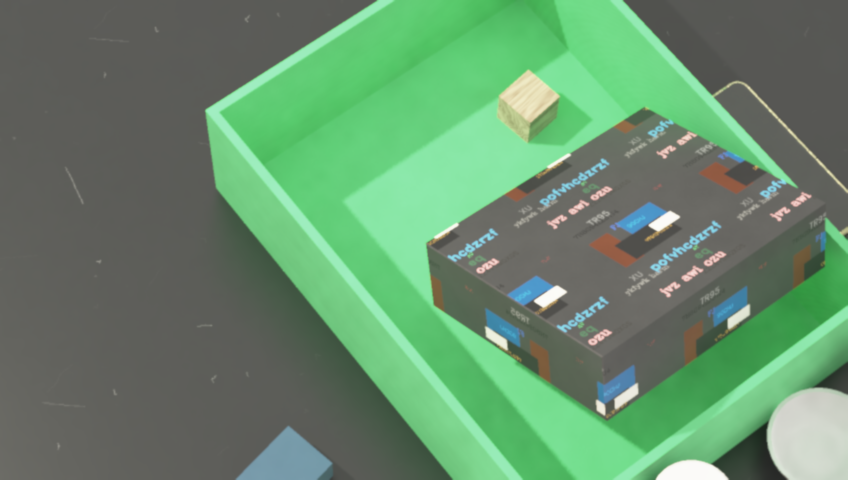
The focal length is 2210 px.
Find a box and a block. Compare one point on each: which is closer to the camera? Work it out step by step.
Box: at (626, 259), depth: about 149.8 cm
Block: at (528, 106), depth: about 169.0 cm
Comparison: 149.8 < 169.0
Closer: box
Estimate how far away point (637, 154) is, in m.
1.590
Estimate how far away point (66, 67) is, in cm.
173.9
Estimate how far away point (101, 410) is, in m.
1.611
